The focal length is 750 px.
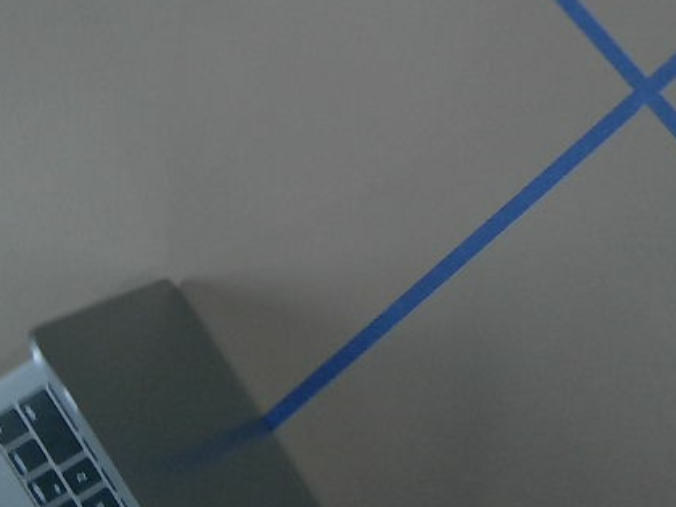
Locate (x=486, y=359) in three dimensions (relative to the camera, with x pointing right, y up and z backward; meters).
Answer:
(0.081, -0.058, -0.412)

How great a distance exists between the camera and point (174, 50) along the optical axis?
1.309 feet

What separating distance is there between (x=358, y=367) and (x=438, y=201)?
100 mm

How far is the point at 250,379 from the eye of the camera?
0.407 metres

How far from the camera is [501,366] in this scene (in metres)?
0.413

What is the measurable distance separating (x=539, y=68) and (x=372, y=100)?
0.093 meters

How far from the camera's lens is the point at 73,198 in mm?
401

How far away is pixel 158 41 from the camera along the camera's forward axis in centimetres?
39.8

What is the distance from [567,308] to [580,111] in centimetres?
10.8

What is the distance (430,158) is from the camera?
40.6cm

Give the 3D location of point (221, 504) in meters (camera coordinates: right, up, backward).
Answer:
(-0.041, -0.089, -0.269)

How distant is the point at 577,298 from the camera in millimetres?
413

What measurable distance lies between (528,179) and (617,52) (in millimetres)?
85

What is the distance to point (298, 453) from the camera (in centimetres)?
41.0

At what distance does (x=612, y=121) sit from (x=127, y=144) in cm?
26.4

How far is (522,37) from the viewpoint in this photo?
1.325 ft

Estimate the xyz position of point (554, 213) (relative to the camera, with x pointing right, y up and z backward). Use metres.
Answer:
(0.118, 0.022, -0.410)

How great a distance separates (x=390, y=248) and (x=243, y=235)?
80mm
